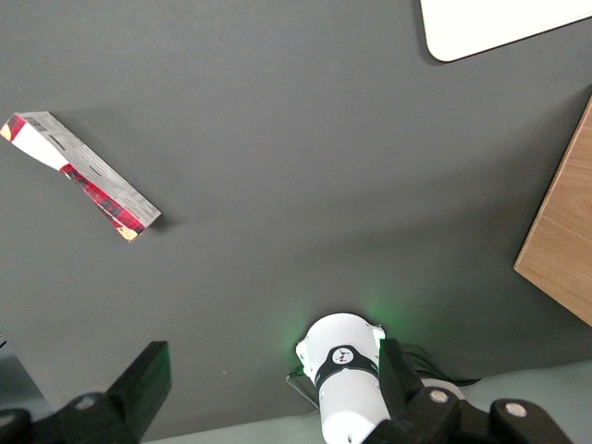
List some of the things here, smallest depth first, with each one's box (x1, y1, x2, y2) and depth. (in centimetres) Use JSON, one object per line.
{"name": "white rectangular board", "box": [421, 0, 592, 62], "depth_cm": 54.6}
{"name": "brown wooden box", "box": [514, 99, 592, 326], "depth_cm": 59.6}

